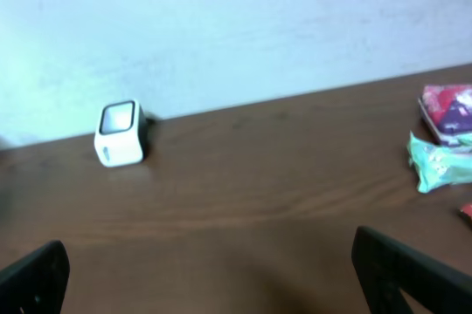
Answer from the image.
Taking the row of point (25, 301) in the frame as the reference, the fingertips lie above it.
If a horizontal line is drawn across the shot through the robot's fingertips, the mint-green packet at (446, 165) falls above it.
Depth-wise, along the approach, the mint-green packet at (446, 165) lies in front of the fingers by 0.238 m.
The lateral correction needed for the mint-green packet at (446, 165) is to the right.
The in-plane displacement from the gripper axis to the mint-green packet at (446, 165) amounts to 0.297 m right and 0.082 m down.
